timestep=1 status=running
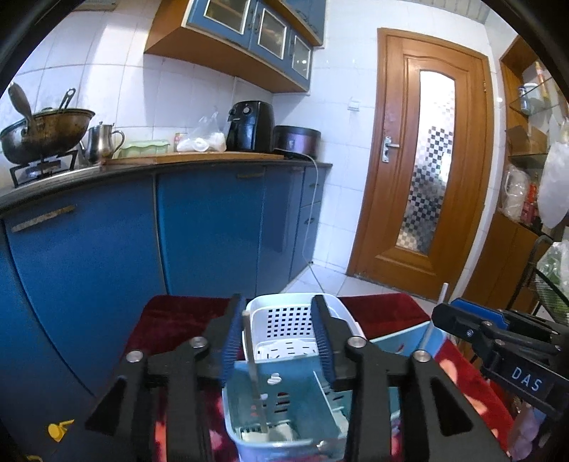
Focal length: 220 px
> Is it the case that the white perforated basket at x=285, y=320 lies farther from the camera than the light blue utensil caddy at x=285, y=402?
yes
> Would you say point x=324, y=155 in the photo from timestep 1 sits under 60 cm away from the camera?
no
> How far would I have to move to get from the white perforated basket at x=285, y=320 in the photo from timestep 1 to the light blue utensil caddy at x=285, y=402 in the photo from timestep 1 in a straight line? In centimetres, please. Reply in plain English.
Best guess: 14.3 cm.
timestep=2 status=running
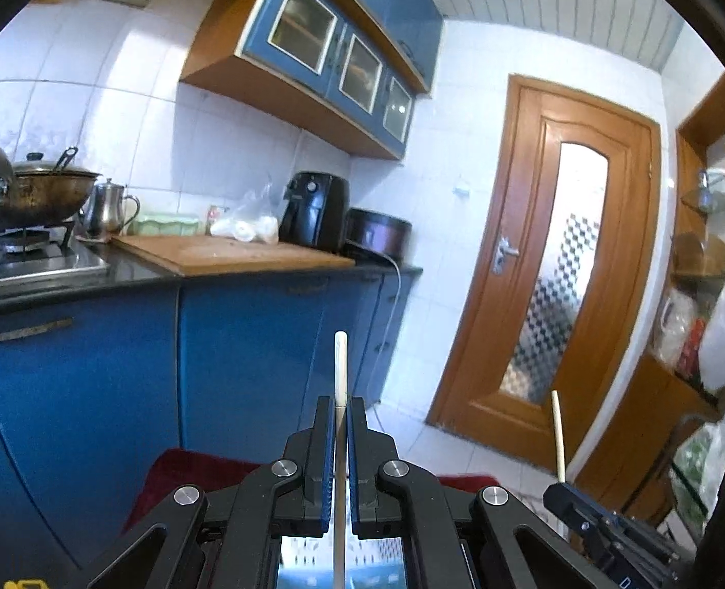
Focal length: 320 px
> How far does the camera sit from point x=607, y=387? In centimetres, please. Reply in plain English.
It's about 115.0 cm away.
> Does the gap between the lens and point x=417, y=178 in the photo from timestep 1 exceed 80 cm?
yes
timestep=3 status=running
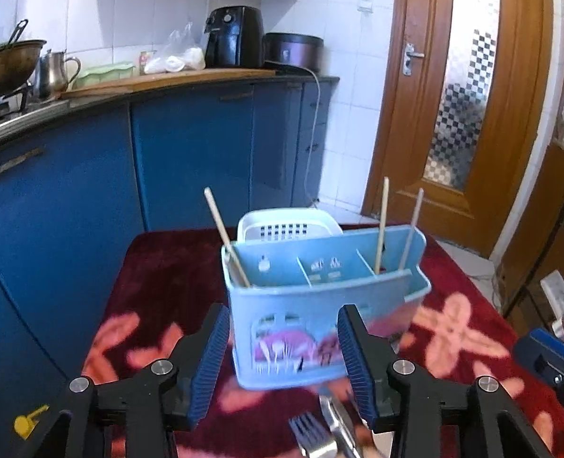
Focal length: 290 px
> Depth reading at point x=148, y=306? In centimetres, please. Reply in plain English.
Roughly 34.1 cm.
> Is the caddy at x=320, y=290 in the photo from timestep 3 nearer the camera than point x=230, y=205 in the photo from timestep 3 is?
yes
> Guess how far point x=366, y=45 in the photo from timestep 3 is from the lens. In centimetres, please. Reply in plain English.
Depth: 126.9 cm.
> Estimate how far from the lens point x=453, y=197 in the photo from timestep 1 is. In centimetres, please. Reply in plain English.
107.6 cm or so.
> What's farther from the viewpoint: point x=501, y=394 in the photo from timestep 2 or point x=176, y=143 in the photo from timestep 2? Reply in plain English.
Point x=501, y=394 in the photo from timestep 2 is the farther one.
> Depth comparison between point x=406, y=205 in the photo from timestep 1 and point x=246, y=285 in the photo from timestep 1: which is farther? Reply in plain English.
It's point x=406, y=205 in the photo from timestep 1.
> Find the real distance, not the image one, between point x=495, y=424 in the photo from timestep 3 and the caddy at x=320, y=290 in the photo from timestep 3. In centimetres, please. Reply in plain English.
roughly 15.6 cm
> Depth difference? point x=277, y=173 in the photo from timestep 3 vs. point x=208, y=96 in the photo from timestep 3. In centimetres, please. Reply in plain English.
Approximately 51.3 cm.
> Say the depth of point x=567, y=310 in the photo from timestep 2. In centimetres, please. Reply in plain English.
Point x=567, y=310 in the photo from timestep 2 sits about 126.2 cm away.
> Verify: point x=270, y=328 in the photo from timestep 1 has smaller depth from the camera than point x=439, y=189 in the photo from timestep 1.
yes
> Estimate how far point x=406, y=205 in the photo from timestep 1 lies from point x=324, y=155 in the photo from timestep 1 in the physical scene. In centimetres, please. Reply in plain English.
Close to 65.6 cm.
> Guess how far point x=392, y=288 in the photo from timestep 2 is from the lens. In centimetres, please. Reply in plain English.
Close to 134.6 cm.
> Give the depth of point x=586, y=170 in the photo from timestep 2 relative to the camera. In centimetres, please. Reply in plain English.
Close to 114.7 cm.
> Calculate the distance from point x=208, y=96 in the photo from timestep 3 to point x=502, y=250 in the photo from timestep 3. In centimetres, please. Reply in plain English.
~164.7 cm
